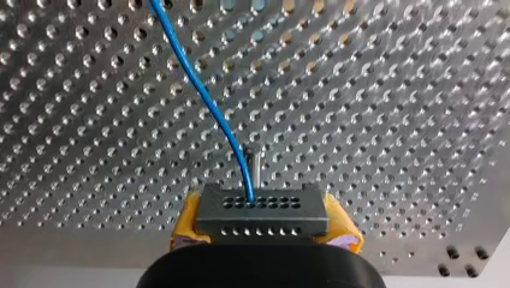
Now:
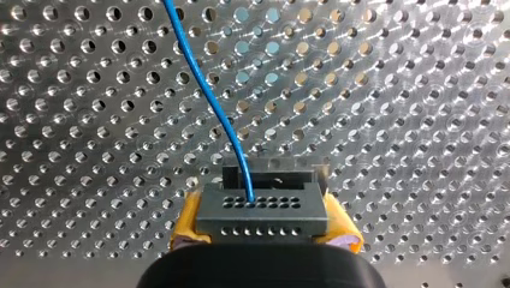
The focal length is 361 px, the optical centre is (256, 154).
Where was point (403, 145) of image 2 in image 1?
[370, 147]
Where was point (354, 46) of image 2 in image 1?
[329, 66]
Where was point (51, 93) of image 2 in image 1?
[58, 99]
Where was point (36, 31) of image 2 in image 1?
[40, 48]
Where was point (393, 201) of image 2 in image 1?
[359, 189]
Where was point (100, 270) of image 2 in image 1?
[111, 236]
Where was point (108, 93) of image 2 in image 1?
[109, 100]
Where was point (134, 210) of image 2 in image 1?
[137, 193]
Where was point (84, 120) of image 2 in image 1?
[89, 122]
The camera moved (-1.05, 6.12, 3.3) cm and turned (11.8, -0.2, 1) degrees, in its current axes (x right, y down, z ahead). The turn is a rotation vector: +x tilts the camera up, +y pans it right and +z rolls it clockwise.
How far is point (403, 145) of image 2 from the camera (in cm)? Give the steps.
Match in image 1: (370, 147)
Lens distortion: small
Corrected for the turn = (370, 147) rotated by (-11.8, 0.2, -1) degrees = (374, 220)
Parallax in y = 220 - 145 = 75 px
Pixels from centre = 220 - 154 = 66 px
Depth = (focal length * move down - pixels from centre * move ahead) / parallax = (361 * 6.12 - 66 * 3.3) / 75 = (2209.32 - 217.8) / 75 = 1991.52 / 75 = 26.6 cm
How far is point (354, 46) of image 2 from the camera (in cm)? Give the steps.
Match in image 1: (329, 66)
Lens distortion: small
Corrected for the turn = (329, 66) rotated by (-11.8, 0.2, -1) degrees = (327, 141)
Parallax in y = 141 - 46 = 95 px
Pixels from centre = 141 - 154 = -13 px
Depth = (focal length * move down - pixels from centre * move ahead) / parallax = (361 * 6.12 - (-13) * 3.3) / 95 = (2209.32 - (-42.9)) / 95 = 2252.22 / 95 = 23.7 cm
